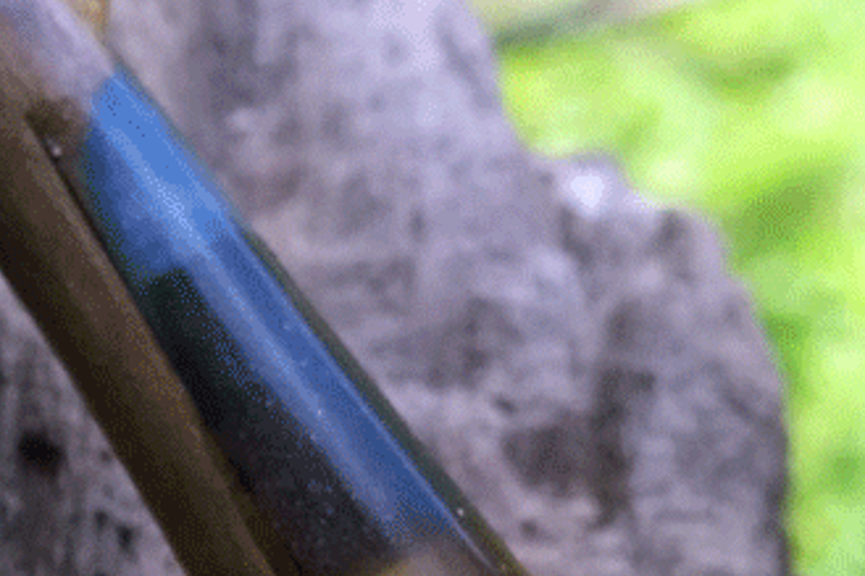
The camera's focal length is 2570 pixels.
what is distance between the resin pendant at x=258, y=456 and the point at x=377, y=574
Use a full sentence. The distance separating the resin pendant at x=258, y=456 and the point at x=377, y=574 is roughly 0.2 inches.
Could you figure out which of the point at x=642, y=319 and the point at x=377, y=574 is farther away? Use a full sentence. Given the point at x=642, y=319 and the point at x=377, y=574, the farther one from the lens is the point at x=642, y=319.
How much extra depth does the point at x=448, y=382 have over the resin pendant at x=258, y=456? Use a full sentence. Relative to the camera, the point at x=448, y=382 is deeper than the resin pendant at x=258, y=456 by 1.1 inches.
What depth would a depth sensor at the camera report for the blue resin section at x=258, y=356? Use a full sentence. The camera sees the blue resin section at x=258, y=356 at a depth of 3.4 inches.
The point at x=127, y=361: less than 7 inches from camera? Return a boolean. true
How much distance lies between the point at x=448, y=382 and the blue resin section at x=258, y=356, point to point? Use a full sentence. The blue resin section at x=258, y=356 lies at a distance from the point at x=448, y=382 of about 1.2 inches.
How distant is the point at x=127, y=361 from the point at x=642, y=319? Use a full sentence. As the crow flies, the point at x=642, y=319 to the point at x=127, y=361 is 1.5 inches.
